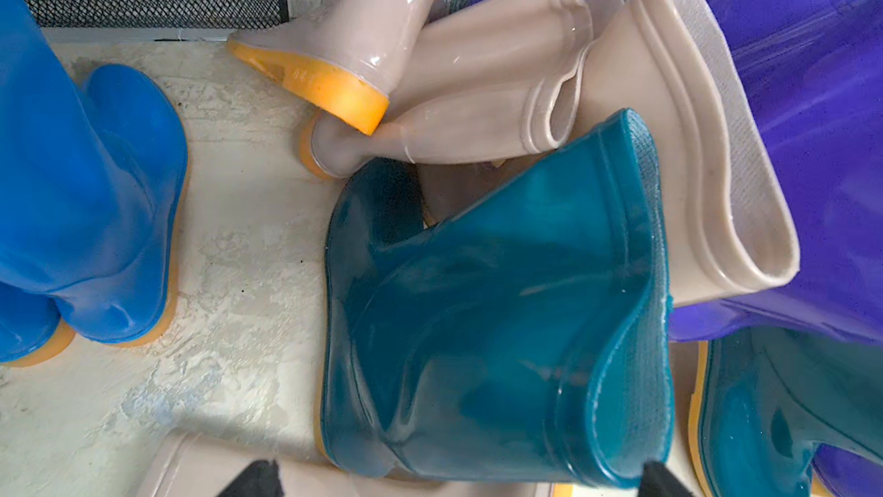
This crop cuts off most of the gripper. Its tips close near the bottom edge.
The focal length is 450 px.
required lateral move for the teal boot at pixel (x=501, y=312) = right
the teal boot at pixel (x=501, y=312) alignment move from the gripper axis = 2.0 cm to the right, 4.7 cm down
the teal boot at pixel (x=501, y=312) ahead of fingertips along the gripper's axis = 11.9 cm
